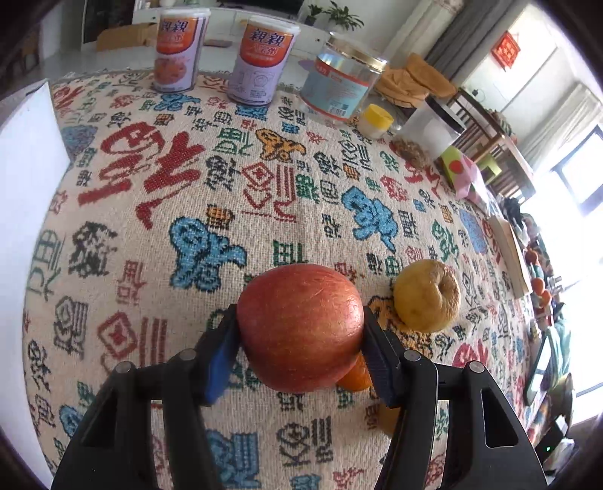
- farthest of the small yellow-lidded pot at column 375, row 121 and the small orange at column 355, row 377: The small yellow-lidded pot.
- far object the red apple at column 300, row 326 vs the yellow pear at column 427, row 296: The yellow pear.
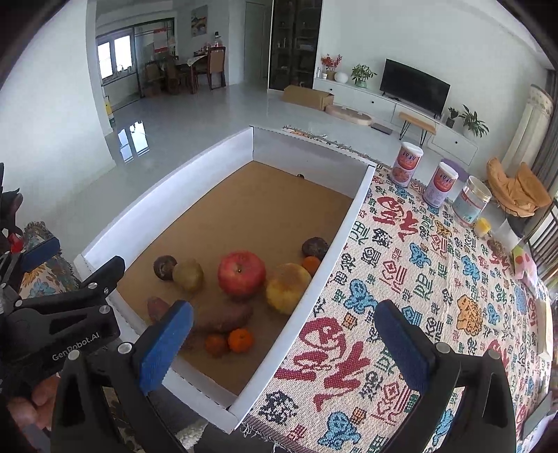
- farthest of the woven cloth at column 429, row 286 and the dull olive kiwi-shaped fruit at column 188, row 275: The woven cloth.
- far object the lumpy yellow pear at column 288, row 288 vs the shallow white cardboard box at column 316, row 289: The lumpy yellow pear.
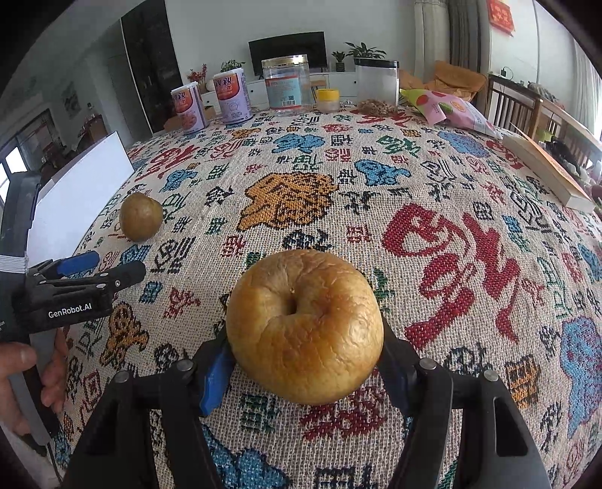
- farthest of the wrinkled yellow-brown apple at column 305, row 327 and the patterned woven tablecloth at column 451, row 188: The patterned woven tablecloth.
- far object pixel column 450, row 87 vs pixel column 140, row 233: Pixel column 450, row 87.
